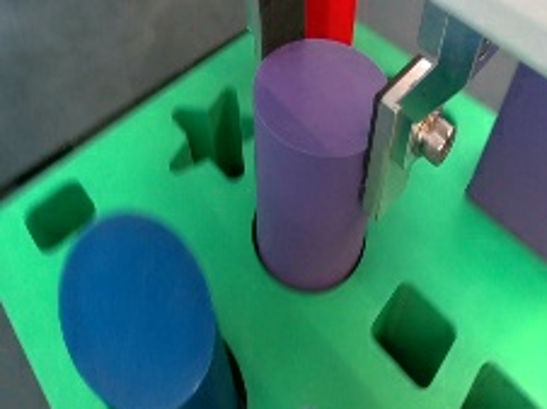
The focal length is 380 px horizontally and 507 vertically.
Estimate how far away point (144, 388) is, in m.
0.087
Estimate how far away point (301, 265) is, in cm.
15.7
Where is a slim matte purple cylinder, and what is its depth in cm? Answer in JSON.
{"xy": [313, 98], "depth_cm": 13.8}
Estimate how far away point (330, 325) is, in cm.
15.3
